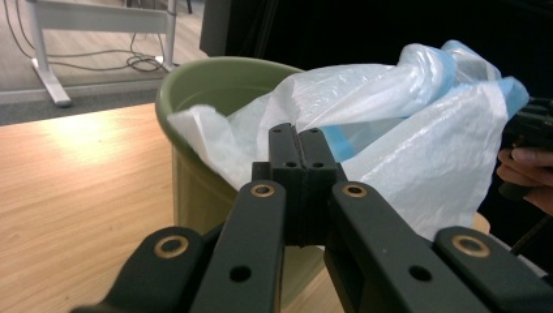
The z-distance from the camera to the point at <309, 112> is 0.141 m.
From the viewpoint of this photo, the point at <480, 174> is 0.151 m away.
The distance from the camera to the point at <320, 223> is 0.089 m.
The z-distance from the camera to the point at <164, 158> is 0.436 m.
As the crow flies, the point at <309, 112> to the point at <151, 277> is 0.108 m.
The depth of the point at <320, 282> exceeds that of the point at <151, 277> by 0.290 m.
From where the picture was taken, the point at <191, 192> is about 0.199 m away.
